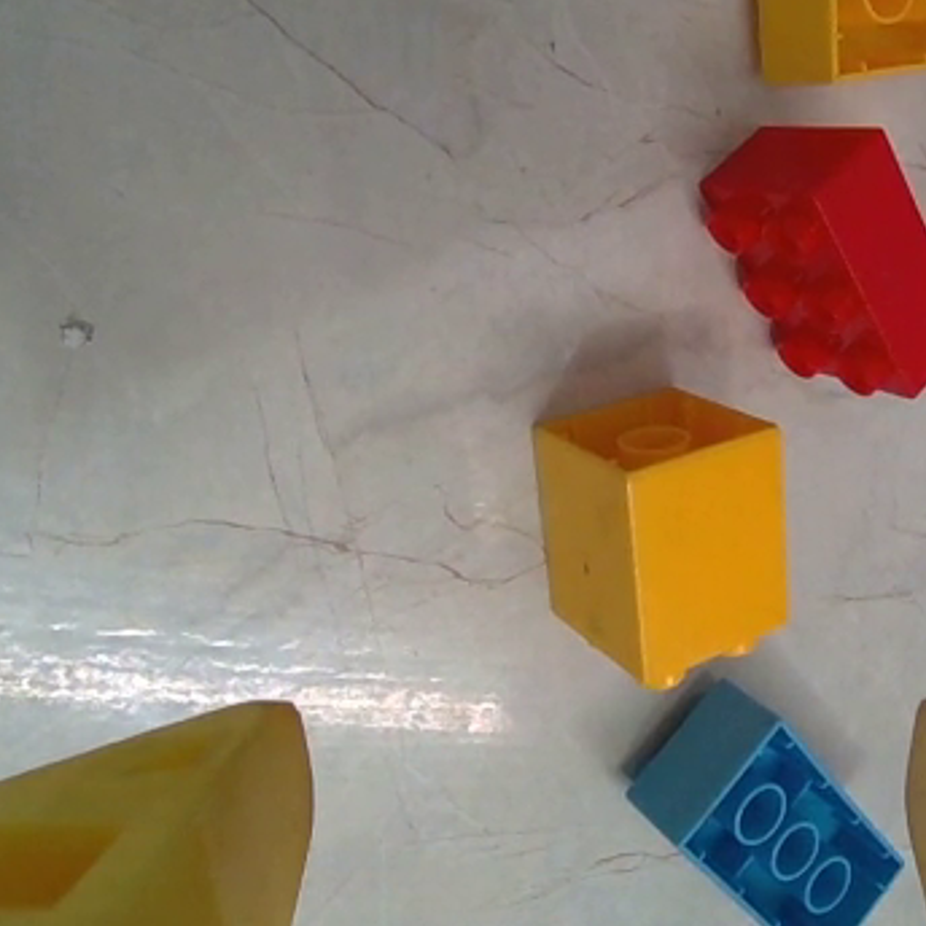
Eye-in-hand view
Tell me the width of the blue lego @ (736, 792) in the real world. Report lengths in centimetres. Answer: 3.0 cm.
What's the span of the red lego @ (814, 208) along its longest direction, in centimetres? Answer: 5.4 cm.
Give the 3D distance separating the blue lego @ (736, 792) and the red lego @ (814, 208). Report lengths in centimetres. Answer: 11.6 cm.
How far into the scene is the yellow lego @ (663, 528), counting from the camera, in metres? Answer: 0.171 m.
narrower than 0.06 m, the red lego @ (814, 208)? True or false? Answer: True.
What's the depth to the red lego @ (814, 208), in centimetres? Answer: 17.6 cm.
